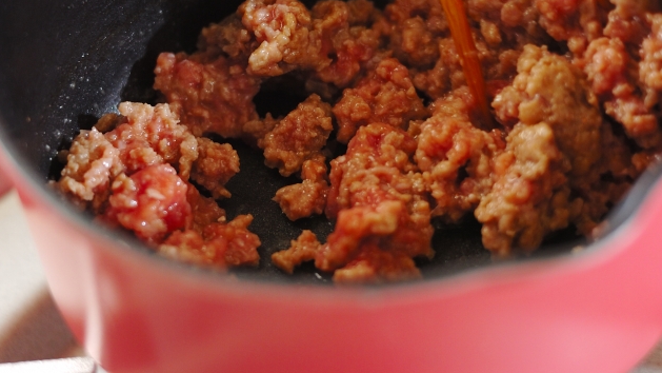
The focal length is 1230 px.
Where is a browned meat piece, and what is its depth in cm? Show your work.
Location: (540, 153)
Edge pixels: (519, 248), (563, 58)
Size in the image = √((563 - 519)² + (248 - 58)²) = 195 px
Real size ≈ 4.8 cm
Distance = focal length · real size / size in the image = 1230 · 4.8 / 195 = 30.3 cm
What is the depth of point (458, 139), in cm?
31.6
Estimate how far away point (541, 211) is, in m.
0.303
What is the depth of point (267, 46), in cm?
33.6
